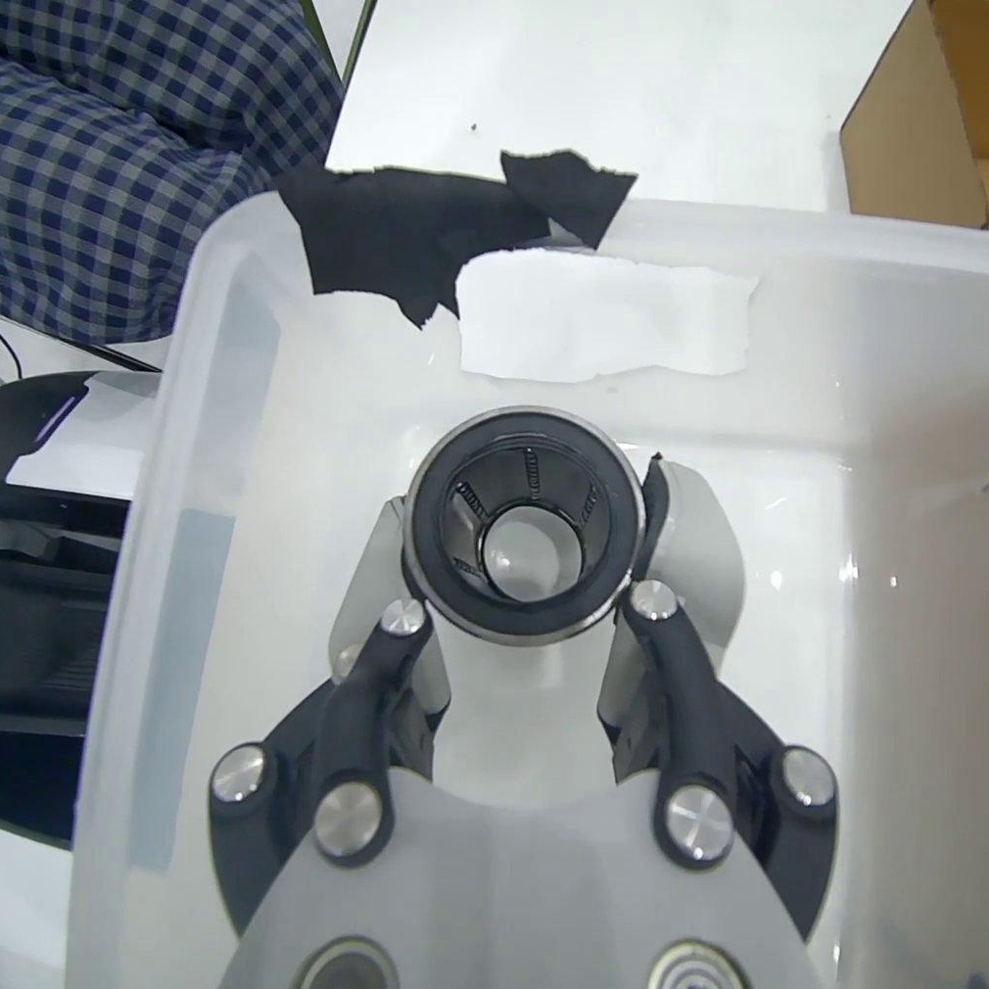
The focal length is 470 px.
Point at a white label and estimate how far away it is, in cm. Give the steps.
Location: (611, 316)
Endpoints: (460, 311), (749, 328)
Size in pixels = sqrt((749 - 460)^2 + (328 - 311)^2) = 289 px
Actual size: about 7.1 cm
Depth = focal length * actual size / size in pixels = 470 * 7.1 / 289 = 11.5 cm
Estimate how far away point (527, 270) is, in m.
0.099
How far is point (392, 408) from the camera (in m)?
0.178
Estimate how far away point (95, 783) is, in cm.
7.1
